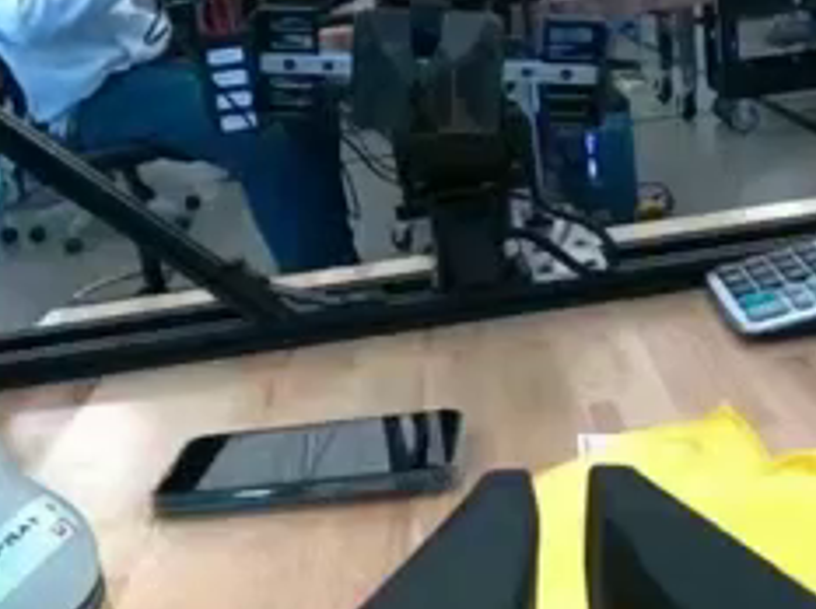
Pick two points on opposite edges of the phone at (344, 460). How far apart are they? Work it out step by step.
Actual size ≈ 15.0 cm
Edges: (167, 478), (456, 449)
Size in pixels = √((456 − 167)² + (478 − 449)²) = 290 px
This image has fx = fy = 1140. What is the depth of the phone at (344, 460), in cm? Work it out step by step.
Depth = focal length × actual size / size in pixels = 1140 × 15.0 / 290 = 59.0 cm
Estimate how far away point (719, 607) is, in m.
0.076
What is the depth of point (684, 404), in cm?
58.3
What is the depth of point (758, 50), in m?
4.206
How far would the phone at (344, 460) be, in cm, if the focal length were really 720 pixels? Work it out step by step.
Depth = focal length × actual size / size in pixels = 720 × 15.0 / 290 = 37.2 cm
